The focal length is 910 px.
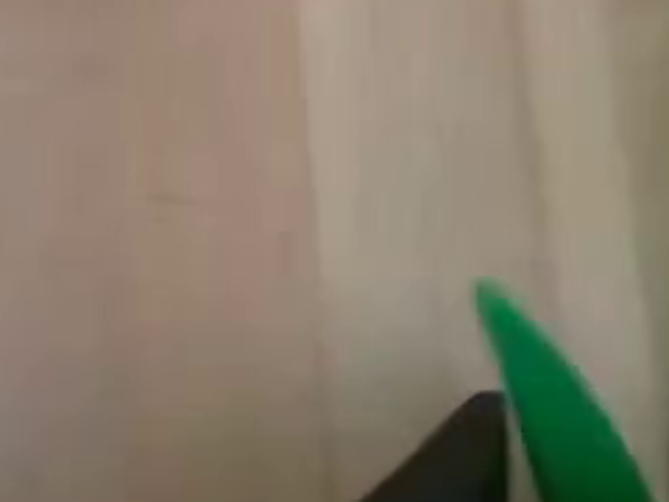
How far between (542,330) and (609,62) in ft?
0.14

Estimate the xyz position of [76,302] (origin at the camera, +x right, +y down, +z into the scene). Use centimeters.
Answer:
(-3.0, 0.6, 11.8)

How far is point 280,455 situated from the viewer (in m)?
0.12

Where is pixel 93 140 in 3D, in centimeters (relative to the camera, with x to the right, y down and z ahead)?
(-2.9, -1.4, 12.2)

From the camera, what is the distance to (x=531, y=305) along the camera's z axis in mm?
121

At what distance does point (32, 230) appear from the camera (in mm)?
119

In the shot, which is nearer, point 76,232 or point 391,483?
point 391,483

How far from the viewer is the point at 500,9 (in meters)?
0.13

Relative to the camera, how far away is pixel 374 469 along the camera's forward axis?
4.54 inches

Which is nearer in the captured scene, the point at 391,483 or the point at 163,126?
the point at 391,483

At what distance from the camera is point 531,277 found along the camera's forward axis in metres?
0.12

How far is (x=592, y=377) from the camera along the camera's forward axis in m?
0.12

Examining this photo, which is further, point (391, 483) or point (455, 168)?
point (455, 168)

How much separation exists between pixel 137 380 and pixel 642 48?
0.276ft

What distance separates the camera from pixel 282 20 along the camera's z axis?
127 millimetres

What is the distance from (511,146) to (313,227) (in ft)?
0.10

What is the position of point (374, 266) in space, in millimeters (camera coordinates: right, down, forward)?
(6, 2, 121)

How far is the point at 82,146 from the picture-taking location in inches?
4.80

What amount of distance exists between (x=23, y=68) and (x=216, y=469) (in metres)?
0.06

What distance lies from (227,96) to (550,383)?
0.06m
